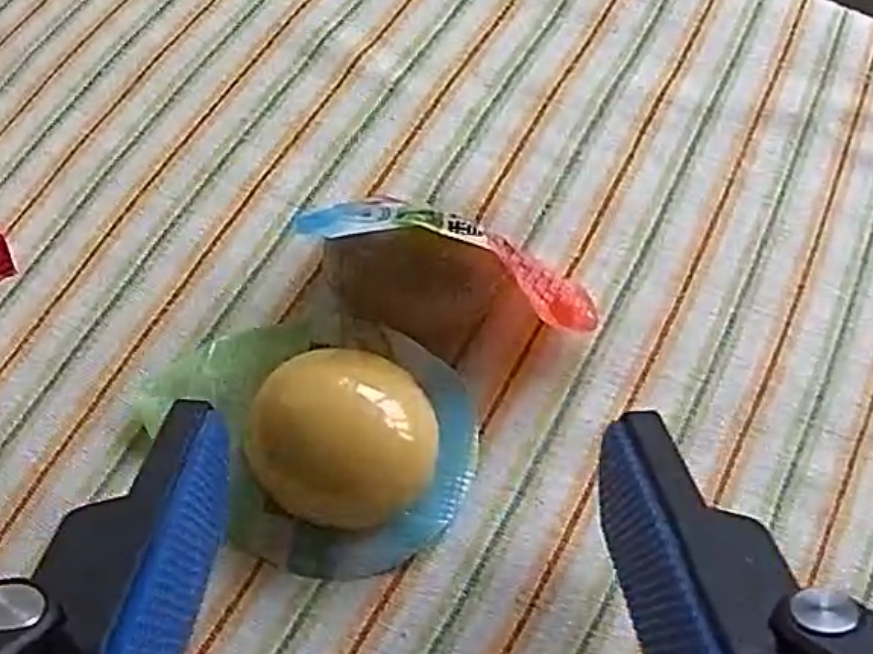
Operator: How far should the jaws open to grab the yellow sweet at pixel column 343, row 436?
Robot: 1.0 inches
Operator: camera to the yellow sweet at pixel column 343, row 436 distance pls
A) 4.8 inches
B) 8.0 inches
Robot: A
